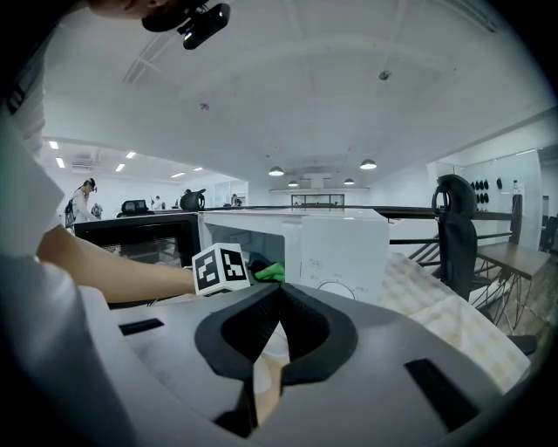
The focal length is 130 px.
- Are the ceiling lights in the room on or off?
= The ceiling lights are on.
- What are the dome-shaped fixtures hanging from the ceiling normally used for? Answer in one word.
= Lighting
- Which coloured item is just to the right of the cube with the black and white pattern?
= A green item
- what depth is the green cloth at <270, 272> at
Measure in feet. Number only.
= 1.0
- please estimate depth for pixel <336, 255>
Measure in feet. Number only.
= 0.4
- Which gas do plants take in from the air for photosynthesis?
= Carbon dioxide
